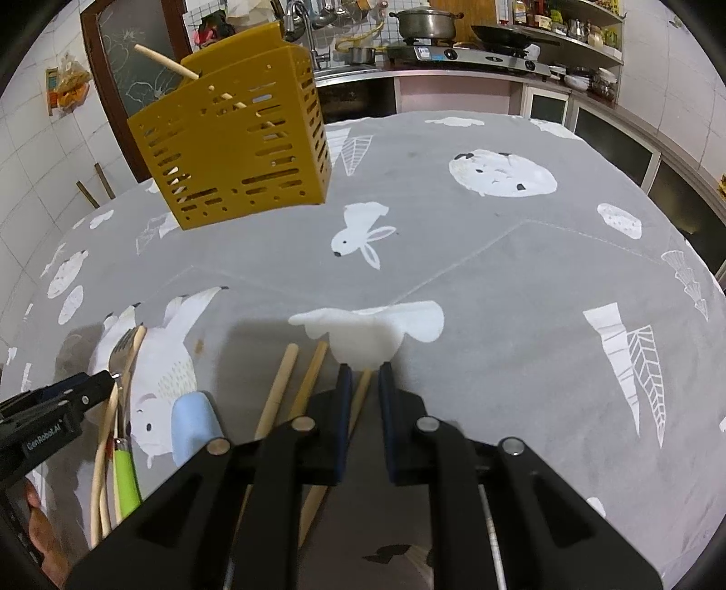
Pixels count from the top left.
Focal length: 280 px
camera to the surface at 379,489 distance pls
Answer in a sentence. From where the picture was taken, the surface at 379,489 is about 9.3 centimetres away.
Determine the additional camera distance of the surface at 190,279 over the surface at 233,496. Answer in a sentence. Seen from the camera, the surface at 190,279 lies further off than the surface at 233,496 by about 13.1 centimetres.
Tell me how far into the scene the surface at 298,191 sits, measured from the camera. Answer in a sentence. Along the camera's viewing axis, the surface at 298,191 is 20.7 centimetres out.
